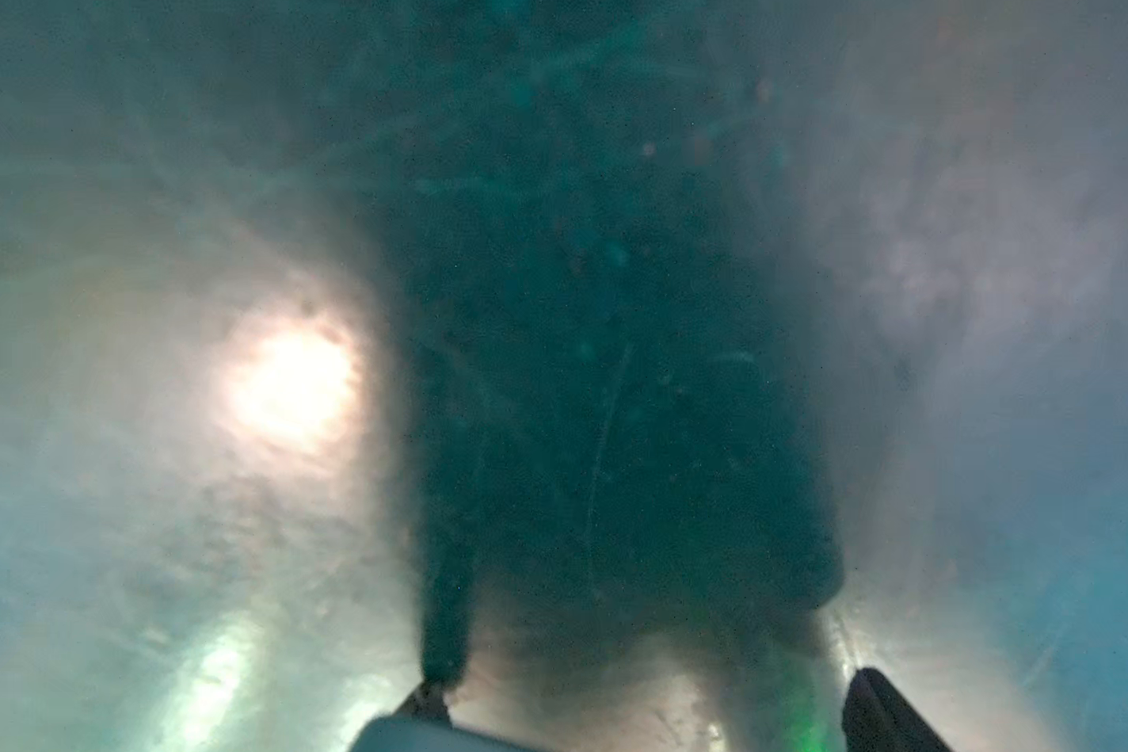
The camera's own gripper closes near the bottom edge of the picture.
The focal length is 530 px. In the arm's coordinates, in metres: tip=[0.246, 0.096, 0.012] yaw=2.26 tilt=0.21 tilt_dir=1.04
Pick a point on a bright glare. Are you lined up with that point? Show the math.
Bright glare: at (295, 383)
Going straight down, the gripper lands at: (628, 677)
Offset right in the image ≈ -0.033 m
Offset up in the image ≈ 0.065 m
Image right, in the arm's axes = (cos(yaw), sin(yaw)) = (cos(2.26), sin(2.26)) = (-0.636, 0.772)
Image up, in the arm's axes = (-sin(yaw), cos(yaw)) = (-0.772, -0.636)
Move = offset right * image right + offset up * image up = -0.033 * (-0.636, 0.772) + 0.065 * (-0.772, -0.636) = (-0.029, -0.067) m
Target = tip + move = (0.246, 0.096) + (-0.029, -0.067) = (0.217, 0.029) m
Length of the move = sqrt((-0.029)^2 + (-0.067)^2) = 0.073 m
Lined up (within 0.02 m)? 0.073 >= 0.02, so no
